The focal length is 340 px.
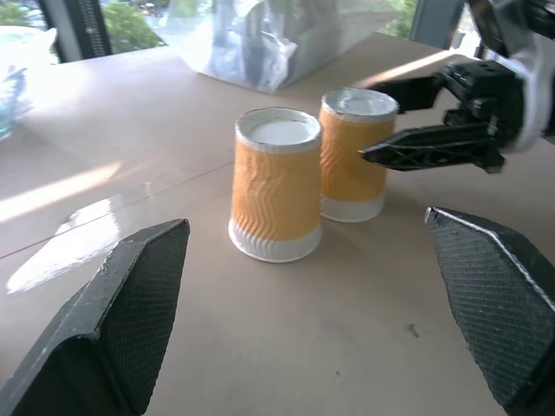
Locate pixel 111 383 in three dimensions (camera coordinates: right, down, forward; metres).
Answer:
(-0.030, 0.032, 0.061)

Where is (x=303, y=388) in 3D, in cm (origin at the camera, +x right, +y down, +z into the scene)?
(1.2, 9.1, 17.1)

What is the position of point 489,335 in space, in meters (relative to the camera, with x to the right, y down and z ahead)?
(0.045, 0.027, 0.073)

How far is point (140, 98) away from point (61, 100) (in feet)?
0.35

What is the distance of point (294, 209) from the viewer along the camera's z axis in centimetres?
22.0

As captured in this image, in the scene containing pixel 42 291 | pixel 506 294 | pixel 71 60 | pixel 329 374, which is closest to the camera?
pixel 506 294

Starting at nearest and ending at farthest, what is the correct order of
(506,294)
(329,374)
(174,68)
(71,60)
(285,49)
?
(506,294)
(329,374)
(285,49)
(174,68)
(71,60)

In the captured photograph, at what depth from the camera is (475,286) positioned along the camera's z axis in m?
0.08

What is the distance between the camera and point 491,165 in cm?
22.7

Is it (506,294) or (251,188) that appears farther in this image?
(251,188)

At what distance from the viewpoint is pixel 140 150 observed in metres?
0.36

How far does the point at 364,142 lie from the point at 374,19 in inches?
17.54

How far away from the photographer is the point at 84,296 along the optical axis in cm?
6.3

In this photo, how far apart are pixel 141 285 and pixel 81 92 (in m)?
0.52

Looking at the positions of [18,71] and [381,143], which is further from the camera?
[18,71]

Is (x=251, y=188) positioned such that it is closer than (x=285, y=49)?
Yes

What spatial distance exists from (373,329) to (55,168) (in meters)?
0.32

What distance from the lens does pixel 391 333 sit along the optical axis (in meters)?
0.20

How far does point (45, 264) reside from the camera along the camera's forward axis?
233 mm

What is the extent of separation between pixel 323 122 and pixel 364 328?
0.14m

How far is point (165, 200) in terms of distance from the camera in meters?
0.29

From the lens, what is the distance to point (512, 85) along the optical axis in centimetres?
21.6

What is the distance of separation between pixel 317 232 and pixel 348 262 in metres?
0.03
